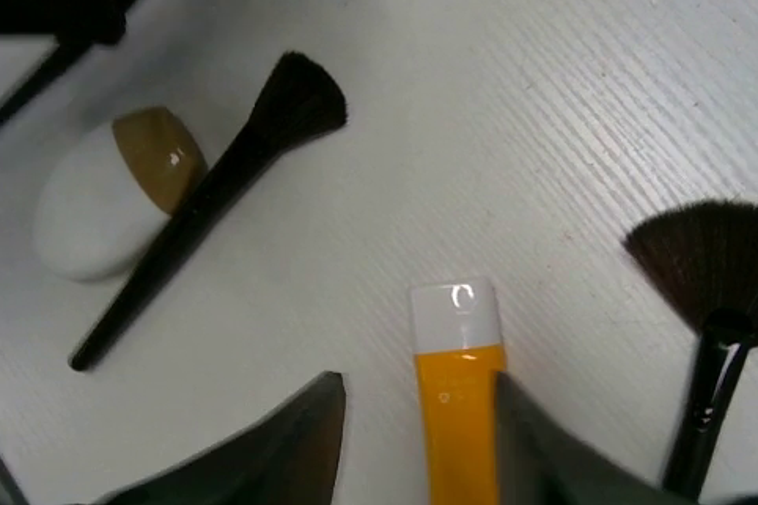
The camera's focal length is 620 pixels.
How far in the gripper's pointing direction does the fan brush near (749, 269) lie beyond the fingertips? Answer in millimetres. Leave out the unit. 67
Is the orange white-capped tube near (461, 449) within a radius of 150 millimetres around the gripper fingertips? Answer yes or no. yes
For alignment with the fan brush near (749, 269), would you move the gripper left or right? right
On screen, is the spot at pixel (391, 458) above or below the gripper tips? below
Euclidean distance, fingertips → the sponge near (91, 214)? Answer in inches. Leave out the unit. 8.5
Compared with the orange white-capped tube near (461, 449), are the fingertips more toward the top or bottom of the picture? top
